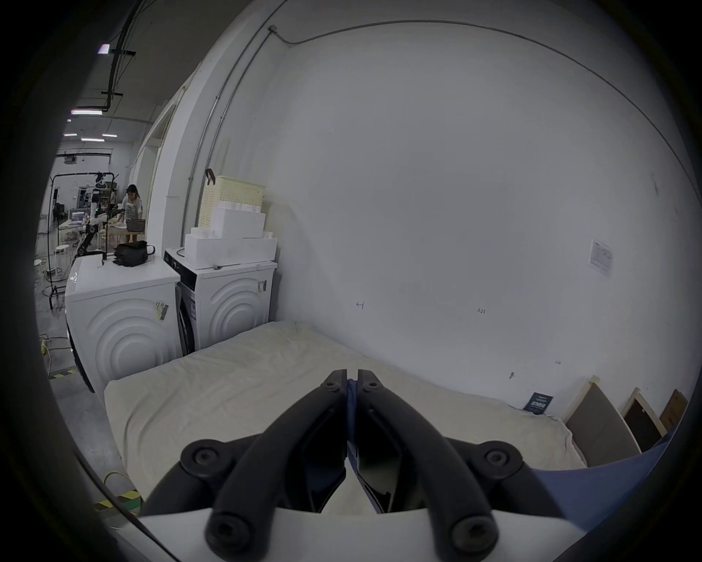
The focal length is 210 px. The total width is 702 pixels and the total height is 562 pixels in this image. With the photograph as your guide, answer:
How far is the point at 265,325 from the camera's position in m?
1.153

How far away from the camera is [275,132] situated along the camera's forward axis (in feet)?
4.425

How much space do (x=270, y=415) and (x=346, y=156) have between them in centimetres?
136.8

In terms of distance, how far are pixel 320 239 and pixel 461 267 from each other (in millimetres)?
836

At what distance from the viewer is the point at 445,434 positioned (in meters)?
0.635

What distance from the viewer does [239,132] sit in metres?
1.371

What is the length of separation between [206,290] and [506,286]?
4.847 ft

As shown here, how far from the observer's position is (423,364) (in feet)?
3.486

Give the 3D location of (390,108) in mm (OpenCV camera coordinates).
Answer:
(234, -1053, 956)

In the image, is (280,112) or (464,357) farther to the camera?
(280,112)

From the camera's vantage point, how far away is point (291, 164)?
130.9 centimetres

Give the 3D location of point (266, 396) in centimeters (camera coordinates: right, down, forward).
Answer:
(-32.5, 43.8, 67.4)

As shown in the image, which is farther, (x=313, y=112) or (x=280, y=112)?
(x=280, y=112)

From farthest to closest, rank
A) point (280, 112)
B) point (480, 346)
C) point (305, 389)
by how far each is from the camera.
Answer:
point (280, 112) > point (480, 346) > point (305, 389)

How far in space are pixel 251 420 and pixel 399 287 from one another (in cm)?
91.9

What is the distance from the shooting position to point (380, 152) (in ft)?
3.386

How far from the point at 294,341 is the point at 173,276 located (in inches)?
27.86

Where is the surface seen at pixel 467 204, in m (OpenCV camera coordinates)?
(0.572, -0.382, 0.878)

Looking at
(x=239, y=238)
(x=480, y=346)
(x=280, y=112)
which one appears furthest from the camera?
(x=280, y=112)

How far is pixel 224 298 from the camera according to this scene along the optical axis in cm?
97.5

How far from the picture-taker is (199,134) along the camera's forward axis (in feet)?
3.536

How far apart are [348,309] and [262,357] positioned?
569 millimetres
